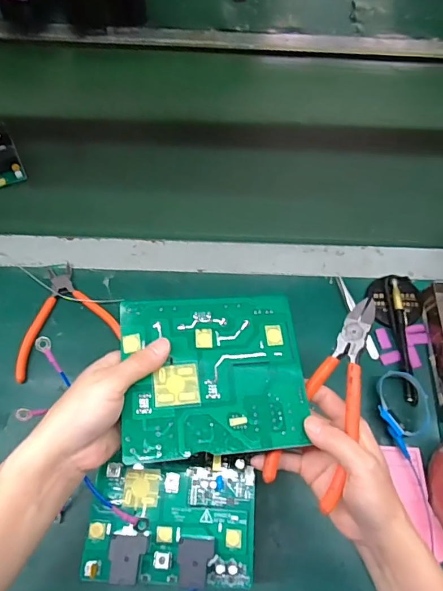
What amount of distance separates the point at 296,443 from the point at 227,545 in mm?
115

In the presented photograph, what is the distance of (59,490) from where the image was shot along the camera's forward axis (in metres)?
0.273

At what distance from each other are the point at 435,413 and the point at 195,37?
71.2 centimetres

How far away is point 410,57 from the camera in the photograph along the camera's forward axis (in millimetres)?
772

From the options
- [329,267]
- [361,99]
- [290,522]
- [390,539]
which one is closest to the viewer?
[390,539]

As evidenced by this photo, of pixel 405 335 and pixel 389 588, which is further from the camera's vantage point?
pixel 405 335

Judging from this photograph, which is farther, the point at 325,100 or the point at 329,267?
the point at 325,100

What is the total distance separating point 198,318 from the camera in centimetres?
32.8

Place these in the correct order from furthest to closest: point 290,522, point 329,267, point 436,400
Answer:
point 329,267, point 436,400, point 290,522

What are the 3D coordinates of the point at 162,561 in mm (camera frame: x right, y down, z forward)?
(-45, 201, 327)

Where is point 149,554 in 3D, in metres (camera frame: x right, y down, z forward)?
(-0.056, 0.202, 0.337)

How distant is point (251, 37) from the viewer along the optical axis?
2.538 ft

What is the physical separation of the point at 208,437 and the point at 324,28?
2.639ft

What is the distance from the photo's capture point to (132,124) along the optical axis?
68.7 centimetres

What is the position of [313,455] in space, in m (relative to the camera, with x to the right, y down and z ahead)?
(0.071, 0.123, 0.332)

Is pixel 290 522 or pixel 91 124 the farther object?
pixel 91 124

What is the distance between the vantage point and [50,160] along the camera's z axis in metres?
0.636

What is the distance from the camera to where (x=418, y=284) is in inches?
21.74

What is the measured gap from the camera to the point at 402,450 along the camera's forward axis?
0.462 metres

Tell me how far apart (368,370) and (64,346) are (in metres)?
0.362

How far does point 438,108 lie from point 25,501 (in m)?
0.791

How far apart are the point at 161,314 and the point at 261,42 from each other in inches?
25.73

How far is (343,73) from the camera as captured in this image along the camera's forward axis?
0.759 metres
